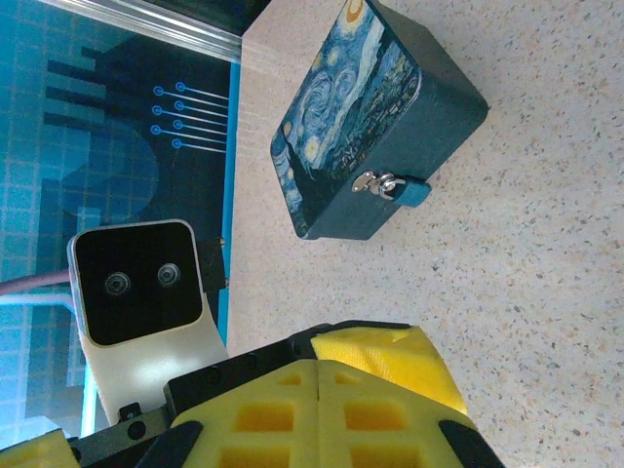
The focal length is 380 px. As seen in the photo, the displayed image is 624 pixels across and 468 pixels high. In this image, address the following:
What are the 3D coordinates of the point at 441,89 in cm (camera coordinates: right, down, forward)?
(8.3, -9.6, 24.6)

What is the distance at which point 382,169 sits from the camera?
11.43 inches

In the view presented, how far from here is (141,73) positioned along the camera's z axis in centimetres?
69.3

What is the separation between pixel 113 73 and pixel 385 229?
0.59 m

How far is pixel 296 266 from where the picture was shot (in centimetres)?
49.2

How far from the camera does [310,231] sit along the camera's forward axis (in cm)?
33.3

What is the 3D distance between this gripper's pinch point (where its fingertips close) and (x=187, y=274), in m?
0.08

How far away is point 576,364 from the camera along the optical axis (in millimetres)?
218

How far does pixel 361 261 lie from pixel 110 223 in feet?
1.61

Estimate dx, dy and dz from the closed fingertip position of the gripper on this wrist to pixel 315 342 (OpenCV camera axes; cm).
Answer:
(-0.1, 0.6, 5.5)

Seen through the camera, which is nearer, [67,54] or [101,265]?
[101,265]

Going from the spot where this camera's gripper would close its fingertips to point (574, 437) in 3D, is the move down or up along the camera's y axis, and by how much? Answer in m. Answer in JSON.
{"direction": "down", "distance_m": 0.080}

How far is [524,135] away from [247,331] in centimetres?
48.5

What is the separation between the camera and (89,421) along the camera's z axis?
635 millimetres

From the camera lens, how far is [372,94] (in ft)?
0.89

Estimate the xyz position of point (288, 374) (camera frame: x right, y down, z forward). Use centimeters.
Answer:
(-0.5, 3.0, 8.2)

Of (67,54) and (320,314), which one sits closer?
(320,314)

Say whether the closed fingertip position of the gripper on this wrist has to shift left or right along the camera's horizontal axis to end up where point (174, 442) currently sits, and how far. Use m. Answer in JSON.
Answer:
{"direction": "left", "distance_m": 0.023}

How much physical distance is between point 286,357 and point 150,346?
5.4 cm

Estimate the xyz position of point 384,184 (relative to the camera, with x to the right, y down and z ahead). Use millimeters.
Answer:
(56, -42, 302)

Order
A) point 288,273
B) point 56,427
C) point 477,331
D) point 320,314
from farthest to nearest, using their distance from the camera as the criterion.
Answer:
point 56,427
point 288,273
point 320,314
point 477,331

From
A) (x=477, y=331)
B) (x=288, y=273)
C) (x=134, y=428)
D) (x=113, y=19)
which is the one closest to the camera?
(x=134, y=428)

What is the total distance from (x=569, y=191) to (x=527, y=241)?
3.9 cm

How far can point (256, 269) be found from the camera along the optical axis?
59.2 cm

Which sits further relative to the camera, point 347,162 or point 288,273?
point 288,273

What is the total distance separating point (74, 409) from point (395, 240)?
0.61m

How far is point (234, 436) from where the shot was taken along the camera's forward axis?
0.199 ft
